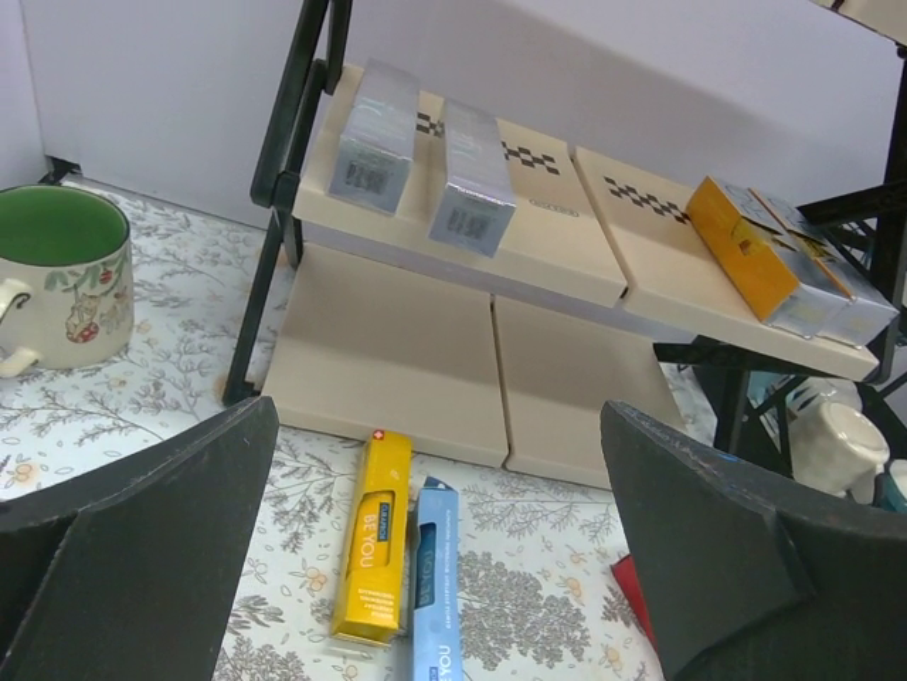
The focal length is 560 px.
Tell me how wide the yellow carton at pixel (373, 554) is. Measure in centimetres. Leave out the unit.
4.5

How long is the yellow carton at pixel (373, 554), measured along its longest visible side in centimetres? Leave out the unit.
16.0

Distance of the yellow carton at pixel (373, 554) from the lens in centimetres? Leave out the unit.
40.4

